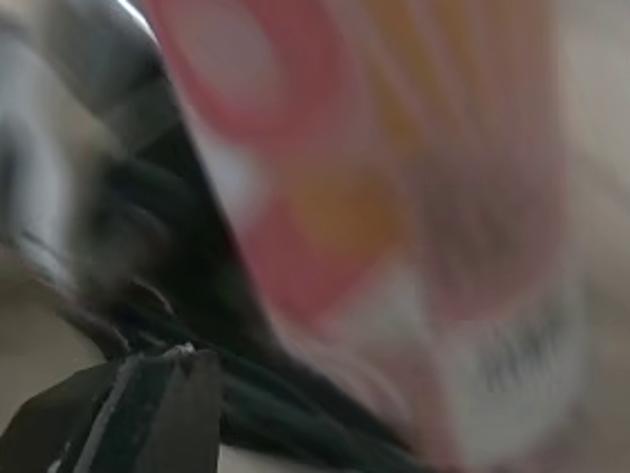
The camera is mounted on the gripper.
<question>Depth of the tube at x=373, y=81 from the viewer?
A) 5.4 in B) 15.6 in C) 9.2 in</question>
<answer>A)</answer>
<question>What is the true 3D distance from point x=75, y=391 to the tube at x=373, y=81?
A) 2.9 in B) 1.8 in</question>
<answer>A)</answer>
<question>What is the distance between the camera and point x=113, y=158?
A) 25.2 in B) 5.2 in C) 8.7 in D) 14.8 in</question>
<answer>C)</answer>
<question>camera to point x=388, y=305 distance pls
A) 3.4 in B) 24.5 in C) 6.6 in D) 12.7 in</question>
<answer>C)</answer>
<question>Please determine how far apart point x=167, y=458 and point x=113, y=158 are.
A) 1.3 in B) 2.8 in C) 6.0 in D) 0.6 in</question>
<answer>C)</answer>
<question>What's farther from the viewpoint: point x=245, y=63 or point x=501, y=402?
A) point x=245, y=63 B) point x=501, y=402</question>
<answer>B)</answer>
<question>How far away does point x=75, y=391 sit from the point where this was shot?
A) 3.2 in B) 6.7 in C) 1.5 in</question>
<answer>A)</answer>
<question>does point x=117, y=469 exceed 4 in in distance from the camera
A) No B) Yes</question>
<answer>A)</answer>
